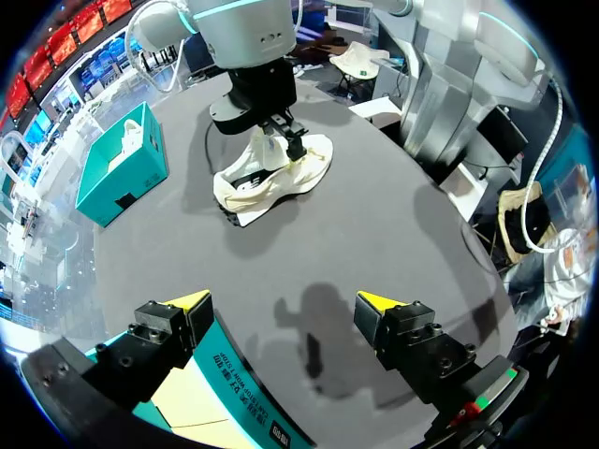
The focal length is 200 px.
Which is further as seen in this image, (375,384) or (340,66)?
(340,66)

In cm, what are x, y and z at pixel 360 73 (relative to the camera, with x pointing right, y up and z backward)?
(69.8, 155.8, -152.4)

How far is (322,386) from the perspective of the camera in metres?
0.265

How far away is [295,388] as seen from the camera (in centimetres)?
26.6

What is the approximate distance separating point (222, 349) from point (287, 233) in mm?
251

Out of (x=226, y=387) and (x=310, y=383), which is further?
(x=310, y=383)

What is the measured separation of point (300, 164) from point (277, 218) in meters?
0.120

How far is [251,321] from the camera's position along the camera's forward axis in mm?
324

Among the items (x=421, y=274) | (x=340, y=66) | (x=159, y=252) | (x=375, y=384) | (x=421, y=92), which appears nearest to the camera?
(x=375, y=384)

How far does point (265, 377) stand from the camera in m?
0.277

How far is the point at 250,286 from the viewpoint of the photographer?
352 millimetres

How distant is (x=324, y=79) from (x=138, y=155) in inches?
98.92

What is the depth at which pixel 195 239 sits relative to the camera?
0.396 meters

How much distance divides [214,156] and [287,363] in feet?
1.718

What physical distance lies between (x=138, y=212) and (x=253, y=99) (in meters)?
0.475

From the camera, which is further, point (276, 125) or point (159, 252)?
point (159, 252)

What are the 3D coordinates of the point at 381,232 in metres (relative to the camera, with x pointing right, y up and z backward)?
(0.183, -0.018, -0.384)

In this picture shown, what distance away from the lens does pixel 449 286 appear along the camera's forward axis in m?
0.321

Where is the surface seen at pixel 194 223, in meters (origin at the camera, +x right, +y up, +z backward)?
(-0.226, 0.002, -0.413)

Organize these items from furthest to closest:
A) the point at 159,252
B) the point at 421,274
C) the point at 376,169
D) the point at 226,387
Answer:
1. the point at 376,169
2. the point at 159,252
3. the point at 421,274
4. the point at 226,387

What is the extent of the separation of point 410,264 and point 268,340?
0.315 m

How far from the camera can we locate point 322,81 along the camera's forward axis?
2.002m

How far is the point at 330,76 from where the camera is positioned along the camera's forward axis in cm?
208.2
